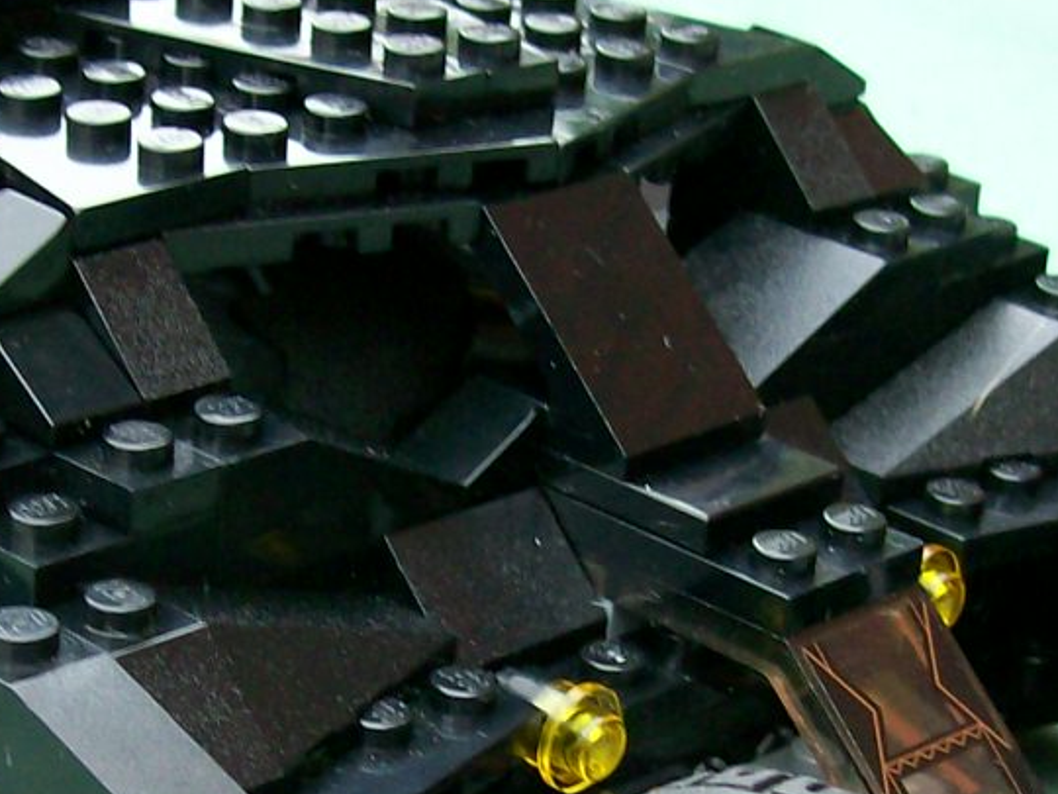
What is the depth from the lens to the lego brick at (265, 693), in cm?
22.2
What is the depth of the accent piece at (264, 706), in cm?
22.2
